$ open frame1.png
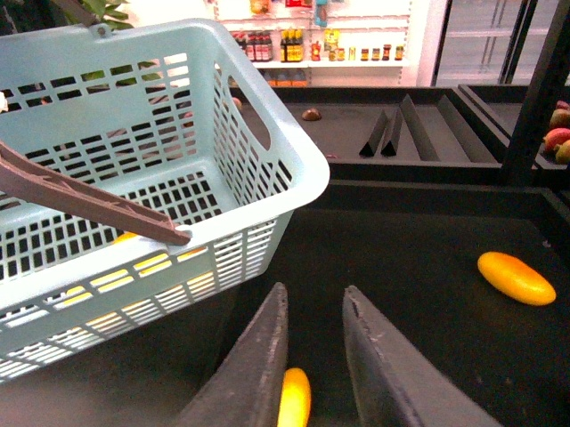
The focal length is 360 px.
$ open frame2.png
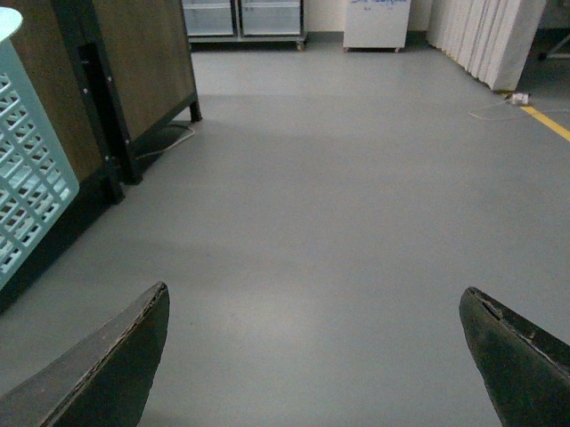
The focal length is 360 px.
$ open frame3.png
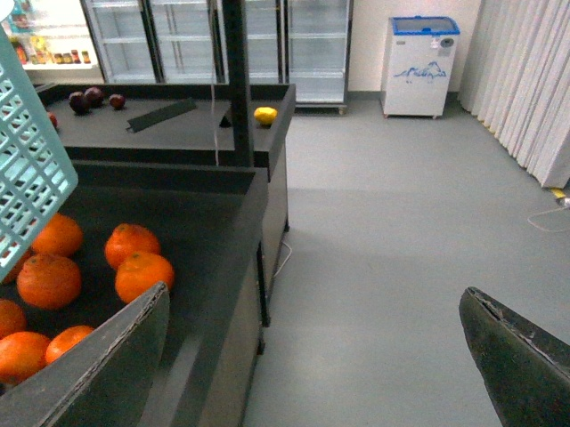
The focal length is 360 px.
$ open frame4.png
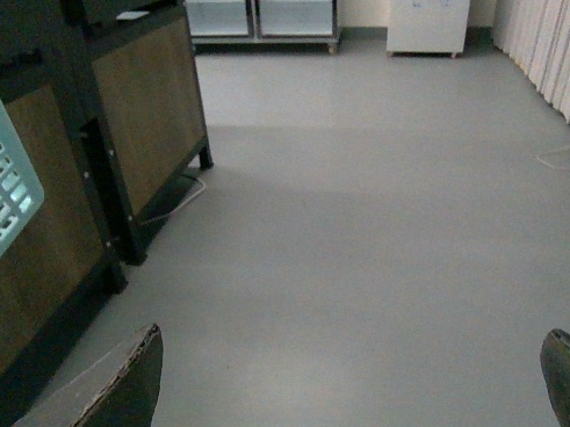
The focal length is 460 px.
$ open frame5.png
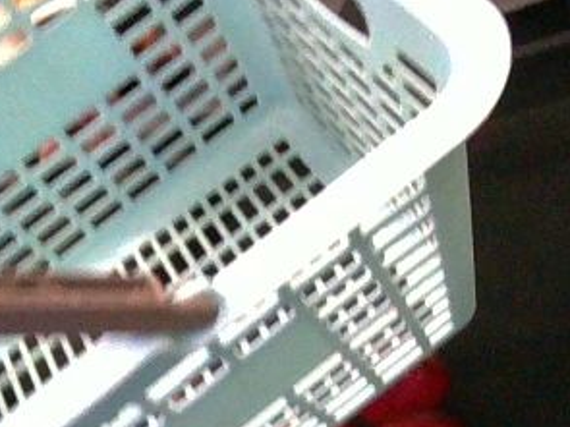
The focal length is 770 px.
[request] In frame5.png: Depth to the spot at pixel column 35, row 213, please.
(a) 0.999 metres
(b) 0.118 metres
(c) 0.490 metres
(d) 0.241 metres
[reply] c
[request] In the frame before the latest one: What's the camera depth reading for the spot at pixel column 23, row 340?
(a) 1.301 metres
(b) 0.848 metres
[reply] b
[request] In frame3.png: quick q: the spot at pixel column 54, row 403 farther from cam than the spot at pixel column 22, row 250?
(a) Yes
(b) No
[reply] b
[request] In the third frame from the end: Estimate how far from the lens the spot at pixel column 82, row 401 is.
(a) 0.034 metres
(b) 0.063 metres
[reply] b
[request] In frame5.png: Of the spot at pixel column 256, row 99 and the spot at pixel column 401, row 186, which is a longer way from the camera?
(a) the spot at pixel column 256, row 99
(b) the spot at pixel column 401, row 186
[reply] a
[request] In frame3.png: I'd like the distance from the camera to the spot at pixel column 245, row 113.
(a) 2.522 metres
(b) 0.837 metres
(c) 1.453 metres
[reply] b
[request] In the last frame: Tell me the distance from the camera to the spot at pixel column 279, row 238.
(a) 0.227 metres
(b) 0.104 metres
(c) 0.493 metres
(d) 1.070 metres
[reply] a
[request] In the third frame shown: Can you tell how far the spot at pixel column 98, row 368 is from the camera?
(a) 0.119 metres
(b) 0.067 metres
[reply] b
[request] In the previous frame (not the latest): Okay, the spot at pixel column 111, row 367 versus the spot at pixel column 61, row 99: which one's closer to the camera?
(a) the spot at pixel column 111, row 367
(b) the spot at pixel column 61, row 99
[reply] a
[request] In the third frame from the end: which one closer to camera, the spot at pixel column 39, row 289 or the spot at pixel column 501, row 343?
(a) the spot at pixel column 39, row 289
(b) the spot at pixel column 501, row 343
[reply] b
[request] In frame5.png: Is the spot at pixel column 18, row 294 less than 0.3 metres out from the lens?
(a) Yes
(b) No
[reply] a
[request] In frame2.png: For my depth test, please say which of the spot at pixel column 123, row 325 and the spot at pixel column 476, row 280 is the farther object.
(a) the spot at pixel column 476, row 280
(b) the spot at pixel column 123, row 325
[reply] a
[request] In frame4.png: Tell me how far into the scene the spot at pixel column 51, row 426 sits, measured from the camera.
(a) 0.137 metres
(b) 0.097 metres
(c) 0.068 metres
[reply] c
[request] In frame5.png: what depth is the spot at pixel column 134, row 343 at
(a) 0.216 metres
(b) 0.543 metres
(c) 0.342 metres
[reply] a
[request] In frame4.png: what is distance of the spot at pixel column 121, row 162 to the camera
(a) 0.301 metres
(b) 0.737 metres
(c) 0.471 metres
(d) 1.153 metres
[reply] d
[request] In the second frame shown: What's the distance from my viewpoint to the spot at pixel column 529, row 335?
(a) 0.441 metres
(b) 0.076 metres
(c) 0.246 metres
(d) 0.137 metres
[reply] b
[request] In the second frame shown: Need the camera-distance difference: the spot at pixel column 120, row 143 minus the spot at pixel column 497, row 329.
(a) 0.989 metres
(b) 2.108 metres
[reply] a
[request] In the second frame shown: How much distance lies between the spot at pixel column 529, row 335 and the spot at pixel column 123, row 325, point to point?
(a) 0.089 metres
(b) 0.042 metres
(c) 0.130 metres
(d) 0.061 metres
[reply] a
